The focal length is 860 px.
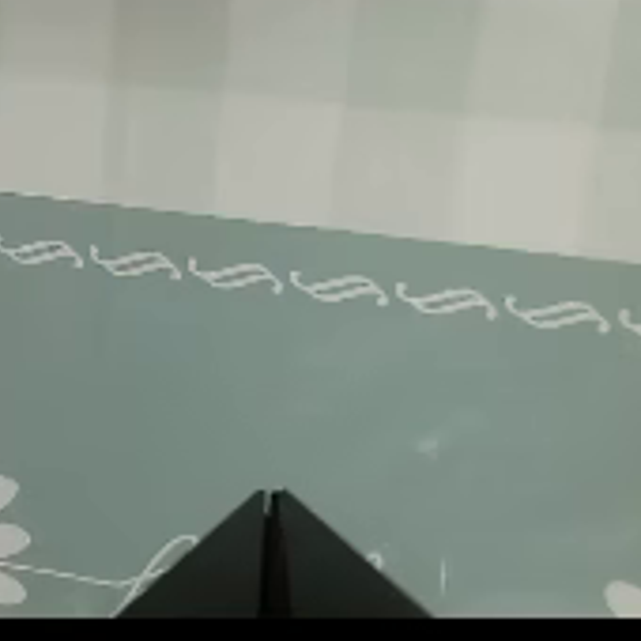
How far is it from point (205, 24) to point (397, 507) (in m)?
0.179

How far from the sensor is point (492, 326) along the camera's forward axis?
0.971 ft

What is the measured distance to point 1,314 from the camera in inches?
12.20

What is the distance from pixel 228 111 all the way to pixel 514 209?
10.2 centimetres

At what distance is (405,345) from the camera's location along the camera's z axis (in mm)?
299

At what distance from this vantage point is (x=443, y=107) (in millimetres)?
290

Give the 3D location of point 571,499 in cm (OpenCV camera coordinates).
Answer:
(8.5, 6.1, 29.8)

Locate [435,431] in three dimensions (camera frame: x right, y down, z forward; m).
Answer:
(0.040, 0.038, 0.300)

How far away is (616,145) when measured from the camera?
0.287 m

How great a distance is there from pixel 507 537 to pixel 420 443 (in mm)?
44

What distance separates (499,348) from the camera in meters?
0.296

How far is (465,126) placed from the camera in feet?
0.952

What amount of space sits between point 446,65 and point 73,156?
5.17 inches

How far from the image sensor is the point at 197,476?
30.8 cm

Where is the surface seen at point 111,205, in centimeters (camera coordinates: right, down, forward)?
(-7.4, -4.1, 30.3)

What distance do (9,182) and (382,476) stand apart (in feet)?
0.556

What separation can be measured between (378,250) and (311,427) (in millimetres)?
66

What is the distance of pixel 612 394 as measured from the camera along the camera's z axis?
29.4cm
